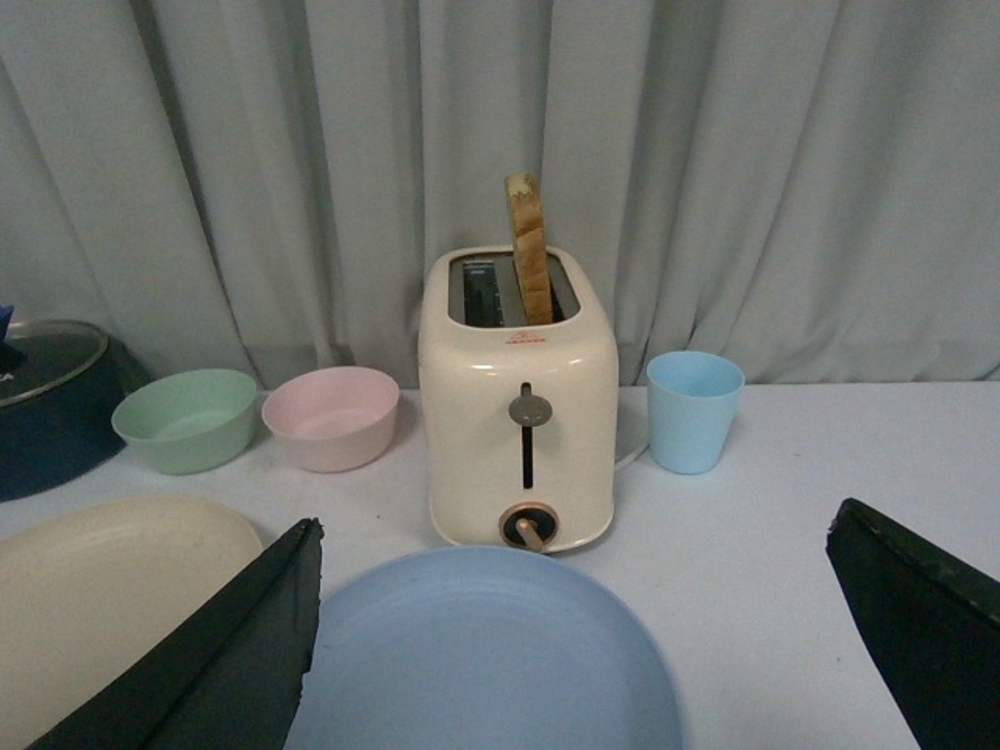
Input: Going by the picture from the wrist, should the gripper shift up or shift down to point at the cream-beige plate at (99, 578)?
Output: down
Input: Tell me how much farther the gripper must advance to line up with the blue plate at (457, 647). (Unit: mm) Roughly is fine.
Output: 164
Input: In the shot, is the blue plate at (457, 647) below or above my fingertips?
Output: below
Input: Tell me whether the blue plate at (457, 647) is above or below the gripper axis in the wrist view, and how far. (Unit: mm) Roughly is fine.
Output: down 252
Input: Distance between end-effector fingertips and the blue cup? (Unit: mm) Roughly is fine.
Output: 414
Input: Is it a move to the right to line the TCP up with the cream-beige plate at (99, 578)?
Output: no
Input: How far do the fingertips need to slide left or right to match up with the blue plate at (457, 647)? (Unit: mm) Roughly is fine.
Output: left 35
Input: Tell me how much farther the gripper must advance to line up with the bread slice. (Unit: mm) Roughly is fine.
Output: 342
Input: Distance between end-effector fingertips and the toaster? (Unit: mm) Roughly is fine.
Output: 257
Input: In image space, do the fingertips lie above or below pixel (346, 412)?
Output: below
